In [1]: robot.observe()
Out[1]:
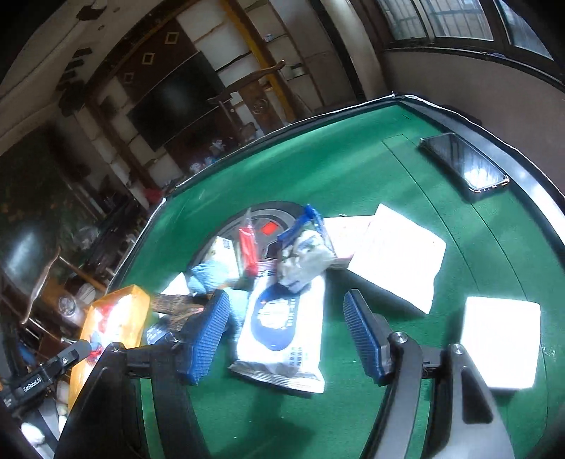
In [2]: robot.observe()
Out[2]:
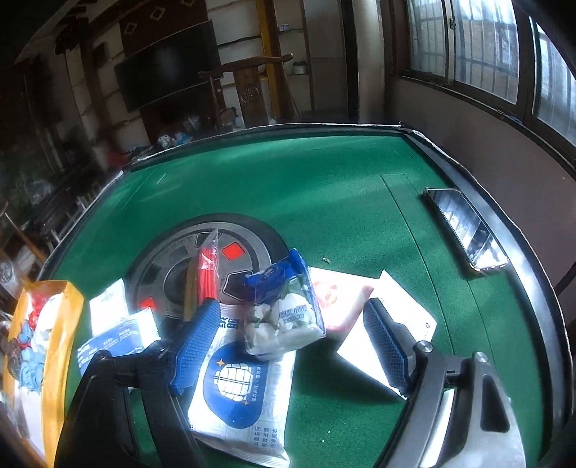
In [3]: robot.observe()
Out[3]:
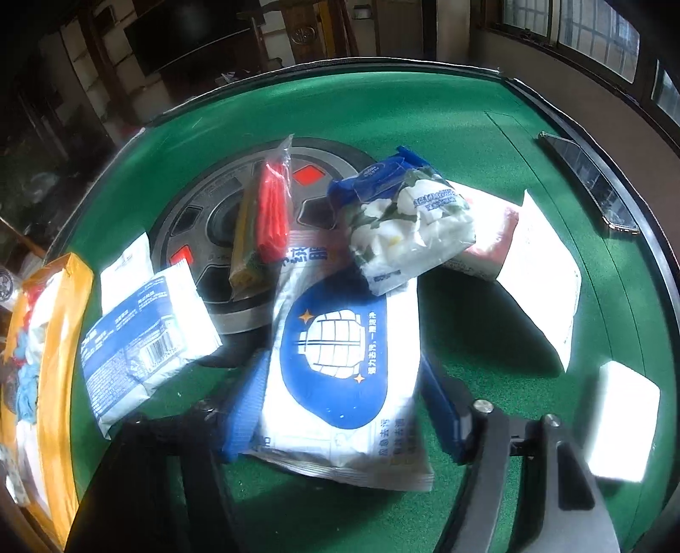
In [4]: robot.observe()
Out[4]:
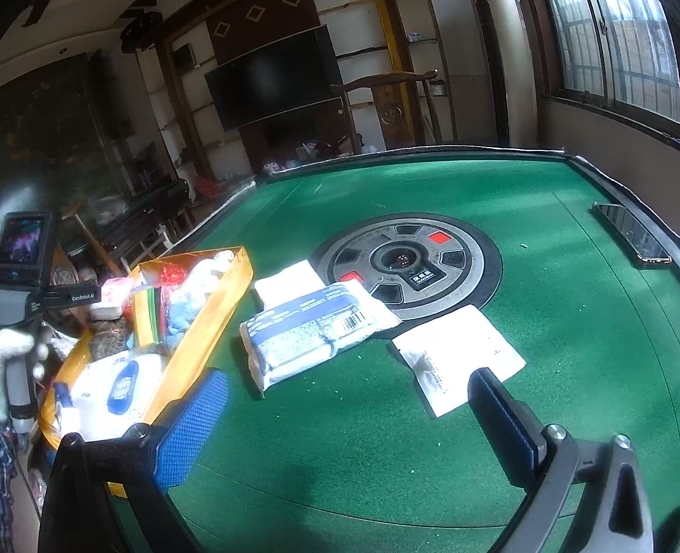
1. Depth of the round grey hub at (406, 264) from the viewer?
about 0.301 meters
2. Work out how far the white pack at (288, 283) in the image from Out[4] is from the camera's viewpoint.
about 0.313 meters
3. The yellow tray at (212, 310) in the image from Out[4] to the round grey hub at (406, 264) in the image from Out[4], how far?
about 0.210 meters
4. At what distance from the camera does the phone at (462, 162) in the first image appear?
about 0.202 meters
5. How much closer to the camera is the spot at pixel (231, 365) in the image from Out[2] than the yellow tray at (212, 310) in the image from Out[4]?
0.134 meters
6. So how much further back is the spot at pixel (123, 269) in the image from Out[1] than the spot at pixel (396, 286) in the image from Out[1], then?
about 0.330 meters
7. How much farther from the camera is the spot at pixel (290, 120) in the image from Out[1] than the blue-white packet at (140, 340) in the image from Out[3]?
1.889 meters
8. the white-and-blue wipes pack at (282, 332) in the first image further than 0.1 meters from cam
yes
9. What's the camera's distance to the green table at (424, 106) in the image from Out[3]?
about 0.259 meters
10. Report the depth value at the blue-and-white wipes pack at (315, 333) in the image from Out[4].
about 0.221 meters
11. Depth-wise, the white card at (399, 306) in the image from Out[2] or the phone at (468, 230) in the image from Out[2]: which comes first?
the white card
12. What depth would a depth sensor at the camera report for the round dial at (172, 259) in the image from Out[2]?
about 0.247 meters
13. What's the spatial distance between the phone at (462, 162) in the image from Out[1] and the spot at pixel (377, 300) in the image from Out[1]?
about 0.223 meters
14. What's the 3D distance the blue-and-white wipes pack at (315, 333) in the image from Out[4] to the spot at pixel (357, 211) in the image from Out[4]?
about 0.270 meters
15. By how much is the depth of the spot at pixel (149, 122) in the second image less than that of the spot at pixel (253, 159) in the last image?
0.688 meters
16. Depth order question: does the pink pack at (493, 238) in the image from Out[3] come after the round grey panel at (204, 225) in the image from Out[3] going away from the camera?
no
